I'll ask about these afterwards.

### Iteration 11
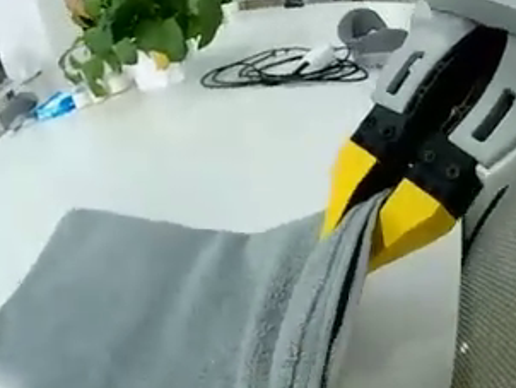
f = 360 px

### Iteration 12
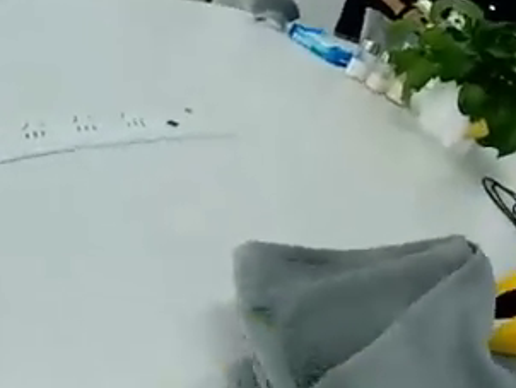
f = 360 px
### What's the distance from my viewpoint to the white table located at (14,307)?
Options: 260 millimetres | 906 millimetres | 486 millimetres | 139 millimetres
139 millimetres

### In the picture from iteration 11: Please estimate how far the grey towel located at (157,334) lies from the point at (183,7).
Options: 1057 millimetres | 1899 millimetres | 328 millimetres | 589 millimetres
589 millimetres

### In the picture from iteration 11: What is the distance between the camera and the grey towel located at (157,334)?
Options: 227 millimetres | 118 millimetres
227 millimetres

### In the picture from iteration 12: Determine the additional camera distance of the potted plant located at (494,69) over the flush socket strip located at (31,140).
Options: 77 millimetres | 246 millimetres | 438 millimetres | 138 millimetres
246 millimetres

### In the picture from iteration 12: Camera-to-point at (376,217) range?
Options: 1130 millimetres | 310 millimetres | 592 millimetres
310 millimetres

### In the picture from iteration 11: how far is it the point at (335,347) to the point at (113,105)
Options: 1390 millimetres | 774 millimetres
774 millimetres

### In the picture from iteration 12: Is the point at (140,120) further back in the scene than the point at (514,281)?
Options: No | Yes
Yes

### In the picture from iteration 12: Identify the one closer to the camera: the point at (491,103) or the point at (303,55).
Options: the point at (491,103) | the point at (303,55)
the point at (491,103)

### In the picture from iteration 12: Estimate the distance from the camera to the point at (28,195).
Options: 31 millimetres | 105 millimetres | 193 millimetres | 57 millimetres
193 millimetres

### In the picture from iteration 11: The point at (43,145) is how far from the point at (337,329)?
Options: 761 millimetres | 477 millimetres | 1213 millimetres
761 millimetres

